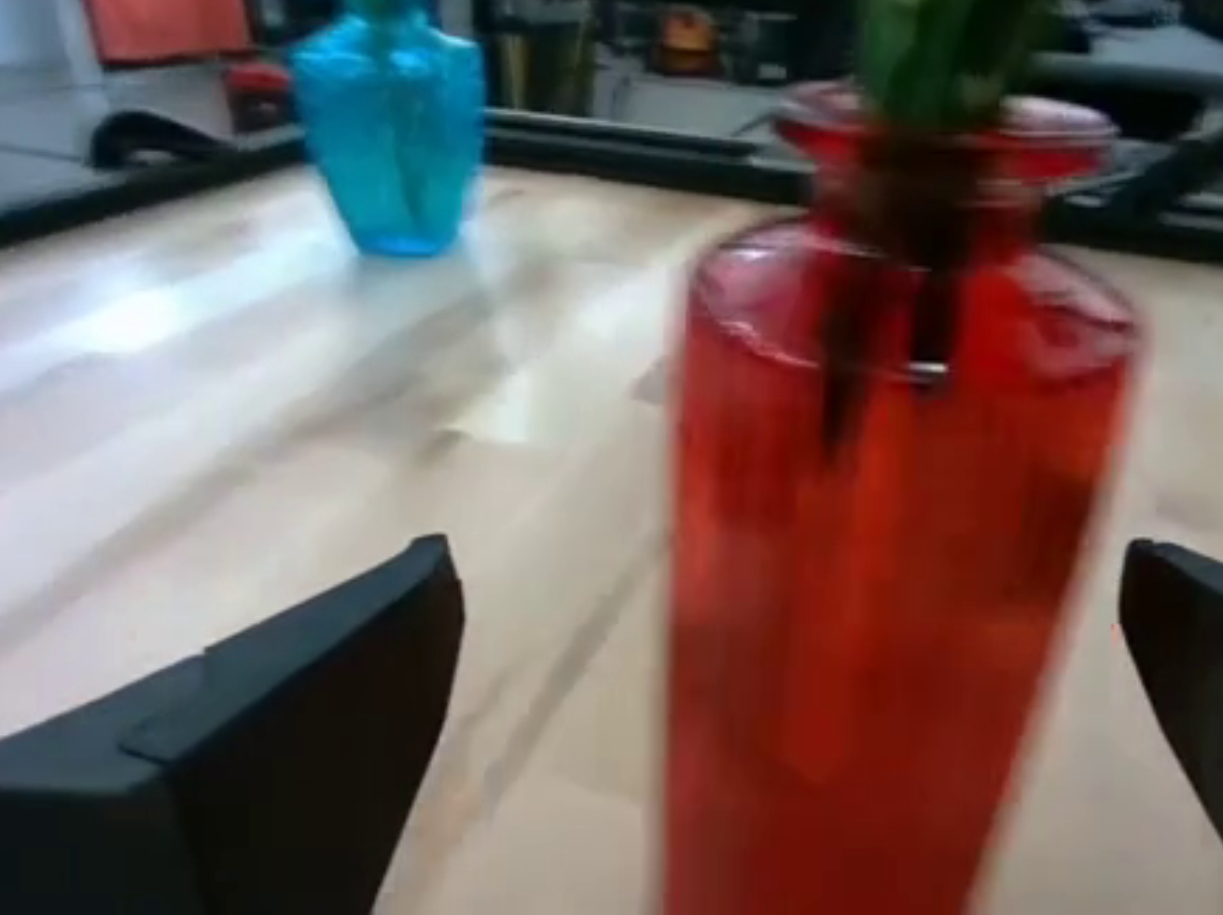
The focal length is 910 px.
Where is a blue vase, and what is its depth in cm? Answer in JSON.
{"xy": [387, 76], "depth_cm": 39.7}
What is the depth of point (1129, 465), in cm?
29.9
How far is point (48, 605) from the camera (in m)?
0.210
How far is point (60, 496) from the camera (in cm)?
24.9
